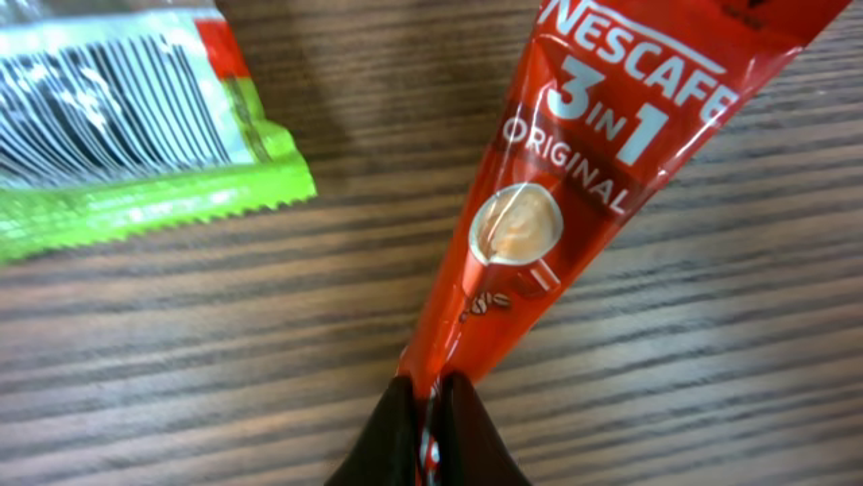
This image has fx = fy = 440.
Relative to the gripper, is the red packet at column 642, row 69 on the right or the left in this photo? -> Right
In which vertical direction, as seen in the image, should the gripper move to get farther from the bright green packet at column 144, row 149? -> Down
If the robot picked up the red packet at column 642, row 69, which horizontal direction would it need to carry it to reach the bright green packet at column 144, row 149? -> Left
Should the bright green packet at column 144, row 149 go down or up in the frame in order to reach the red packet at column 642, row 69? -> Up
